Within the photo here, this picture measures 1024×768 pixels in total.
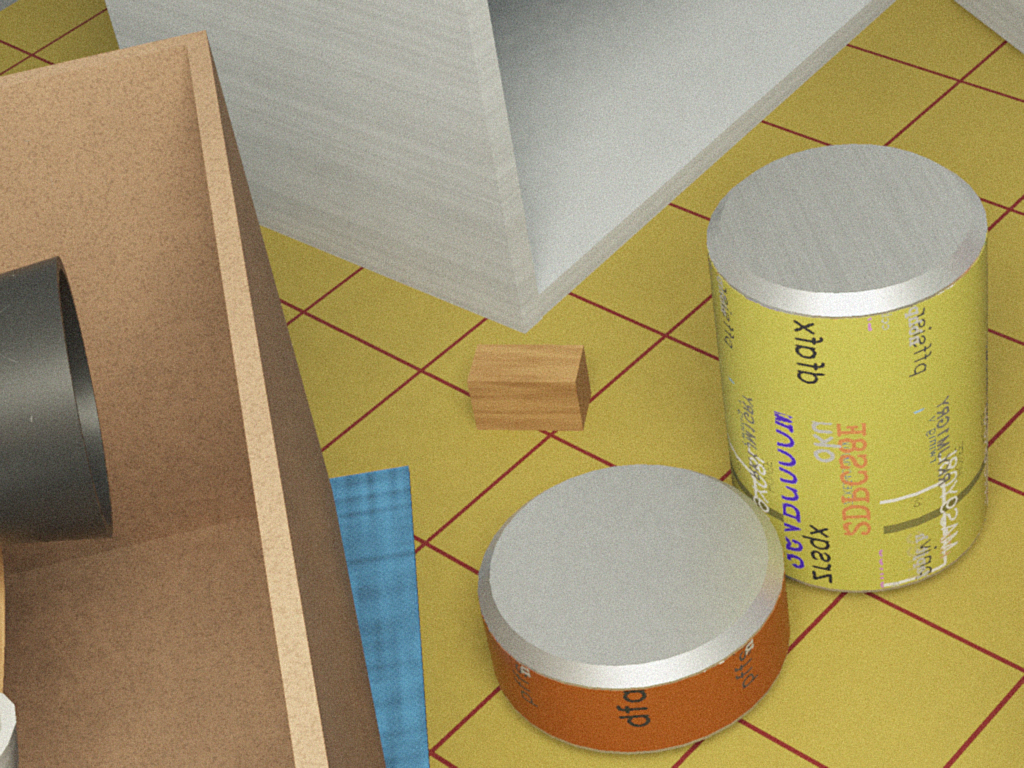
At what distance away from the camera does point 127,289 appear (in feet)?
1.99

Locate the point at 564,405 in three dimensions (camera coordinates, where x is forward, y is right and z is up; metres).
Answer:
(0.679, 0.017, -0.007)

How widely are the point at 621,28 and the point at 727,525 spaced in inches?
12.25

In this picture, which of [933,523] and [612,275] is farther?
[612,275]

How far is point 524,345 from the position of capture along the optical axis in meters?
0.69

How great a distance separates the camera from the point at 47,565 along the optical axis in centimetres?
66.5

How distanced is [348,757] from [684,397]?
282 mm

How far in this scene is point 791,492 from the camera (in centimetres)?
59.3

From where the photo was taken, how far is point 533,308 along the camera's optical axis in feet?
2.38

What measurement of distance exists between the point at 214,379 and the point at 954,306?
0.22 meters

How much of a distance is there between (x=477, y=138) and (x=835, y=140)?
168 millimetres

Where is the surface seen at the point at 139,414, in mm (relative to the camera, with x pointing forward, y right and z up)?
(635, -111, -9)

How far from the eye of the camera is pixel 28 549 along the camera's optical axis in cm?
66.0

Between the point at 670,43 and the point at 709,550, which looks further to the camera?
the point at 670,43

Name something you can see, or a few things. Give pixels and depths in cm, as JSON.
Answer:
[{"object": "block", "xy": [529, 387], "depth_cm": 67.6}]

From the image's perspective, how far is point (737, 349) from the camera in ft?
1.88

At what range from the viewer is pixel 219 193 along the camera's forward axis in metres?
0.51

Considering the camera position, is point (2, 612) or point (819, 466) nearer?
point (2, 612)
